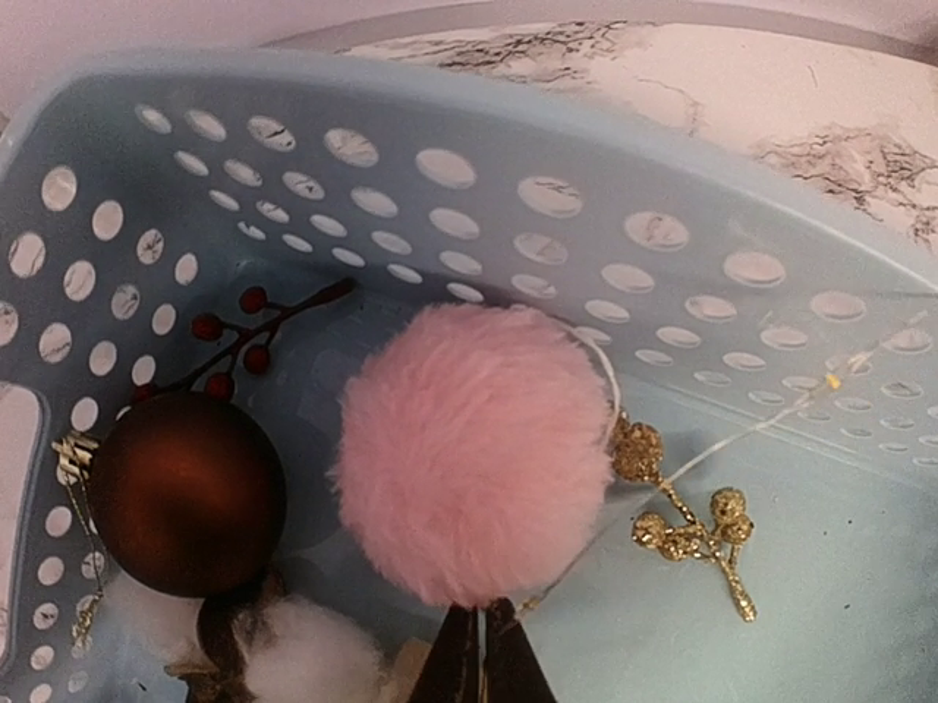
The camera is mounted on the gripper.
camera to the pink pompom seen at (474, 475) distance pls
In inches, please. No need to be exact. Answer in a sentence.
The pink pompom seen at (474, 475) is at a depth of 3 in.
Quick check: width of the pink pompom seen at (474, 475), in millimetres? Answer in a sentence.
The width across the pink pompom seen at (474, 475) works out to 47 mm.
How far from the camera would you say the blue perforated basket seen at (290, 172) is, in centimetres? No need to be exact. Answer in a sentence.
From the viewpoint of this photo, the blue perforated basket seen at (290, 172) is 8 cm away.
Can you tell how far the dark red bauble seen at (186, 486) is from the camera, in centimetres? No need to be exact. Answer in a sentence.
In camera coordinates, the dark red bauble seen at (186, 486) has a depth of 9 cm.
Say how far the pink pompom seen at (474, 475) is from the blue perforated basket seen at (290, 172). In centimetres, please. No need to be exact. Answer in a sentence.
The real-world distance between the pink pompom seen at (474, 475) and the blue perforated basket seen at (290, 172) is approximately 6 cm.
